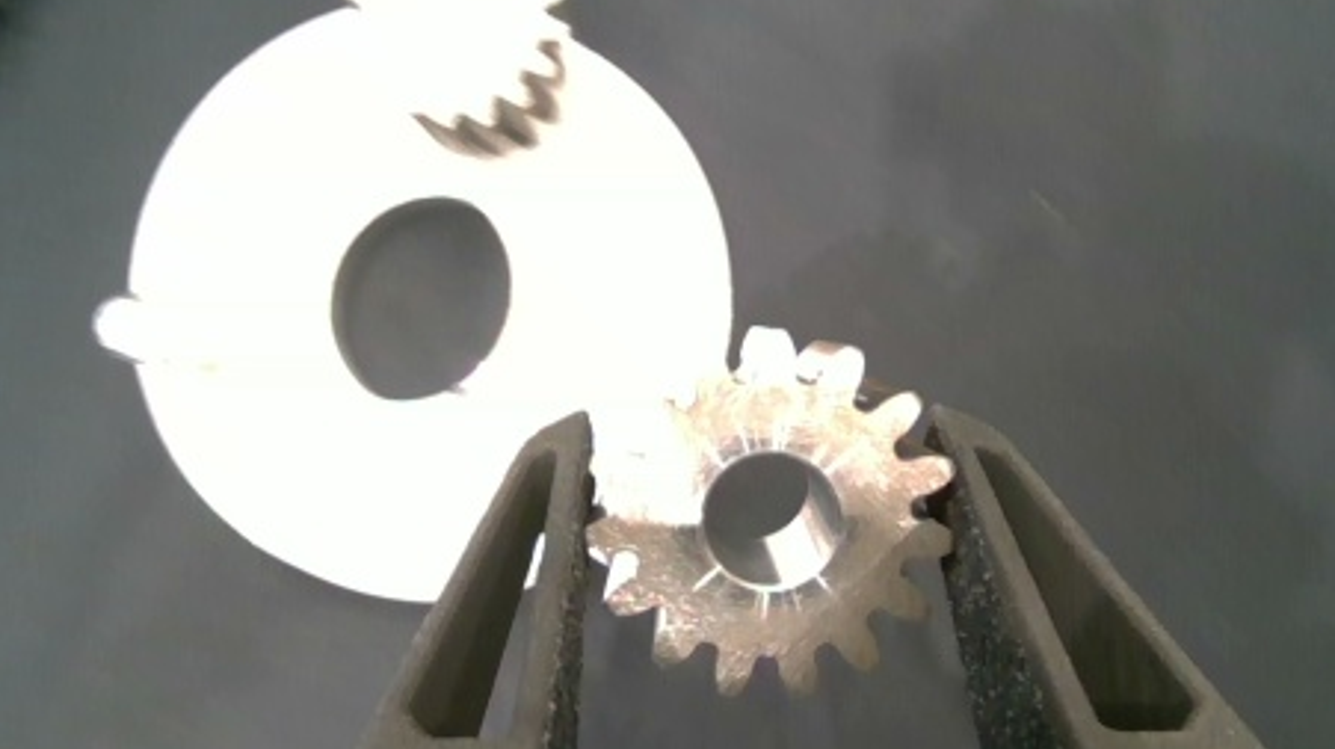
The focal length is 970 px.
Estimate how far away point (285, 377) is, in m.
0.23
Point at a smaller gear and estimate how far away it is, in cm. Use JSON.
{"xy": [454, 7], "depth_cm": 19.8}
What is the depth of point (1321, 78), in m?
0.21
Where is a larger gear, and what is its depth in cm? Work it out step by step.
Position in the image: (768, 590)
Opposite edges: (695, 395), (869, 667)
Span in pixels = sqrt((869 - 695)**2 + (667 - 395)**2) = 323 px
Physical span ~ 3.7 cm
Distance from the camera = focal length * physical span / span in pixels = 970 * 3.7 / 323 = 11.1 cm
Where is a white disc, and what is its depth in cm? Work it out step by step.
Position in the image: (341, 472)
Opposite edges: (175, 459), (640, 89)
Span in pixels = sqrt((640 - 175)**2 + (459 - 89)**2) = 594 px
Physical span ~ 13.8 cm
Distance from the camera = focal length * physical span / span in pixels = 970 * 13.8 / 594 = 22.5 cm
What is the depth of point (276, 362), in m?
0.23
